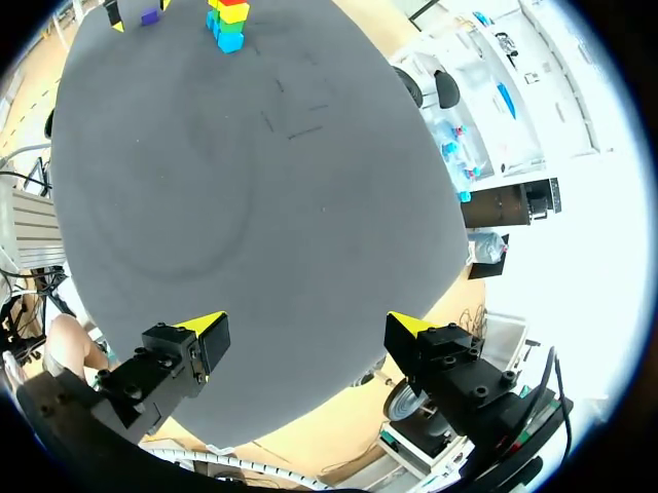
1. Say the depth of the point at (206, 145). Round it.
23 cm.
2. If I'm looking through this camera, how far away is the point at (168, 127)? Round it.
20 cm.
3. Tell me if the point at (355, 90) is beyond 20 cm from the camera. Return a boolean.
True
4. depth from camera for the point at (234, 139)
Round it.
24 cm.
5. Measured from the camera, is the point at (135, 309) farther than the point at (400, 134)? Return a boolean.
False
